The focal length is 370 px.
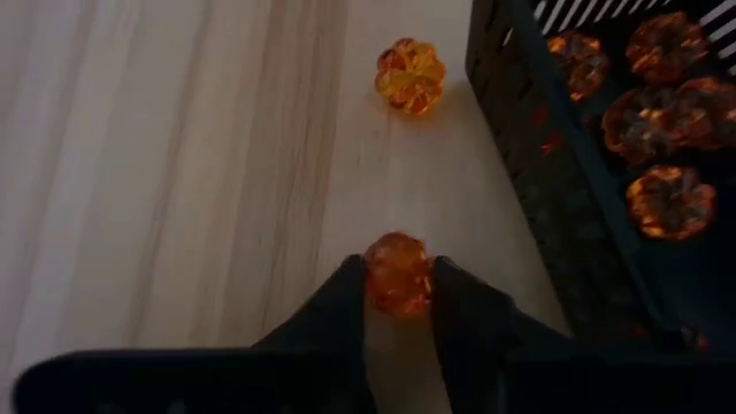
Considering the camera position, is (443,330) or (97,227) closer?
(443,330)

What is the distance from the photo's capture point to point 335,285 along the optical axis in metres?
0.082

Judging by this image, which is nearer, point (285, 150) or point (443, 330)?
point (443, 330)

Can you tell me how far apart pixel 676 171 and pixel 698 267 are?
3.1 centimetres

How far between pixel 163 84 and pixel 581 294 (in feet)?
0.468

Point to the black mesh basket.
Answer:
(552,196)

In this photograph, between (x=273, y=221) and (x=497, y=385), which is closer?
(x=497, y=385)

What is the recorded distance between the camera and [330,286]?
3.20 inches

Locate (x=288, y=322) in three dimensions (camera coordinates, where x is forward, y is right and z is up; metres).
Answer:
(0.066, -0.015, -0.020)

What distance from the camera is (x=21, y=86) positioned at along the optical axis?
122mm

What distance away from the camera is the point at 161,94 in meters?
0.124

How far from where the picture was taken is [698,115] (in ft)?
0.399

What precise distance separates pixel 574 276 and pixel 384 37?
99 mm

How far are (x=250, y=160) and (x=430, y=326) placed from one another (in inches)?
3.00

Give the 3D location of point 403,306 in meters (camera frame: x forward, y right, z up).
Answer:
(0.101, 0.009, -0.026)

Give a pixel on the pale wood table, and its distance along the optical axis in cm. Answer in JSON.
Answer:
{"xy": [174, 173], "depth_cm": 11.8}

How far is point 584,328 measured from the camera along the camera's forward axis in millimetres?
99

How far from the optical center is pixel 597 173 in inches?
2.97

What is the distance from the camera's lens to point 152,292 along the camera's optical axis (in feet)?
0.360
